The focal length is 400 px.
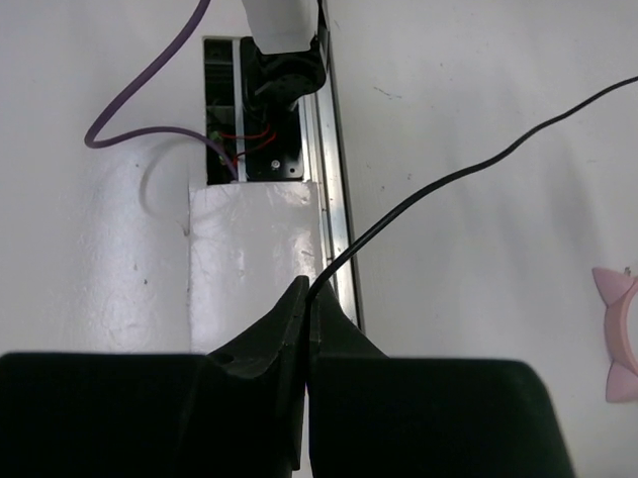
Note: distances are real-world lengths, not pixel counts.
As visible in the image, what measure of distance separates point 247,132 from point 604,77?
0.578 meters

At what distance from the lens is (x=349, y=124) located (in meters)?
0.520

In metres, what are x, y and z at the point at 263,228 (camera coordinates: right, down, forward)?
(-0.064, -0.012, 0.460)

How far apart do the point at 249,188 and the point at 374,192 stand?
15.6 centimetres

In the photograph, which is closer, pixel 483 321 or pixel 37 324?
pixel 37 324

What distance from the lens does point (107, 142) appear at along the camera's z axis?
1.506 feet

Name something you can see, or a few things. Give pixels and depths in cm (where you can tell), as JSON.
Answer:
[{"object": "arm mounting rail", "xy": [334, 227], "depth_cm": 49.0}, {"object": "cable", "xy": [450, 177]}]

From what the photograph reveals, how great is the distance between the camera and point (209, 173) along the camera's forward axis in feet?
1.548

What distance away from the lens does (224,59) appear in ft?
1.670

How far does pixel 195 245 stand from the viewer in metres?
0.446

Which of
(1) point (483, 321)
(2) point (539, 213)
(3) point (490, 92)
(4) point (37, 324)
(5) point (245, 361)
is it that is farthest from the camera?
(3) point (490, 92)

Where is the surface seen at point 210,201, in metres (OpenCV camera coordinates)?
(-0.124, -0.043, 0.459)

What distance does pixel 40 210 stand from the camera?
16.91 inches

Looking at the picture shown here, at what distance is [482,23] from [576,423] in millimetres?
577

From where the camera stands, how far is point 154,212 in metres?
0.450

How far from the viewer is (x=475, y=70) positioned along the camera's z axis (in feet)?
1.894

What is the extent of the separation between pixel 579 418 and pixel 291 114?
0.516 m

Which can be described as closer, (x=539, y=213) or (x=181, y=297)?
(x=181, y=297)
